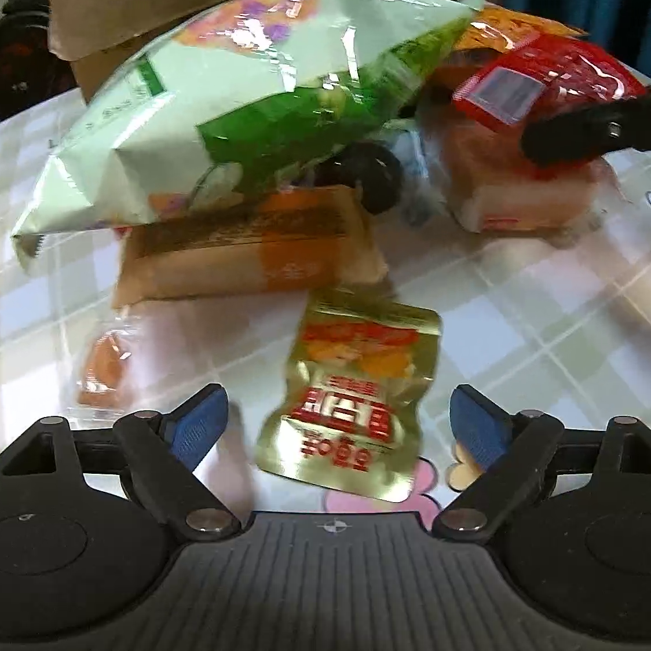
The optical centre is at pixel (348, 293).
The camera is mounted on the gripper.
Operator: Tell me the coordinates of the gold pouch in the camera's frame of reference, where the axes are x right, y down, z forward, in millimeters.
Robot: 6, 41, 164
Operator: where is the tan wrapped bar relative to the camera? answer as x, y, z in millimeters, using x right, y down, z forward.
Robot: -38, -14, 179
